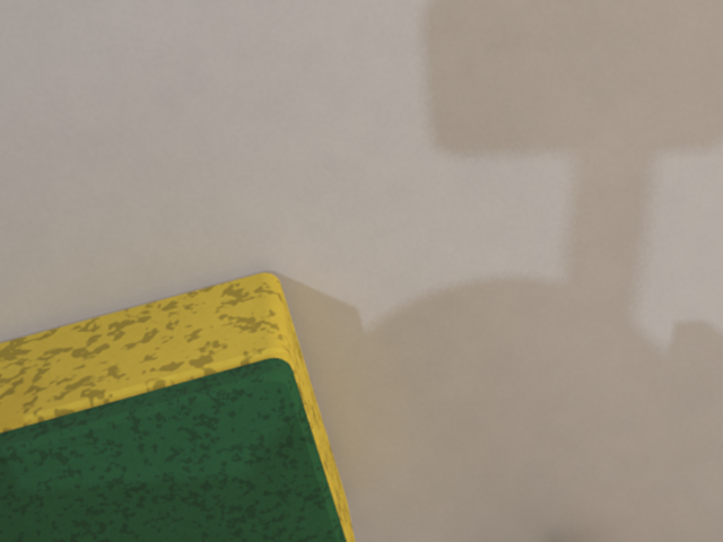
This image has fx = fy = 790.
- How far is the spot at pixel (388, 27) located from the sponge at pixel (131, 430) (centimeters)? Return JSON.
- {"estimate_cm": 7.8}
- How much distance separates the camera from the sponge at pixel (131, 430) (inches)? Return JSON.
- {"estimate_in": 4.6}
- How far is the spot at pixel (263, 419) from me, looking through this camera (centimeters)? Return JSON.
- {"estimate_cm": 12.0}
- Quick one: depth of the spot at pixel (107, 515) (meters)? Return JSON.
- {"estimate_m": 0.122}
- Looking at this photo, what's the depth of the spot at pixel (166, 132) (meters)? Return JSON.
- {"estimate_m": 0.138}
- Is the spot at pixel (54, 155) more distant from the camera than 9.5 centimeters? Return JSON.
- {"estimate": true}
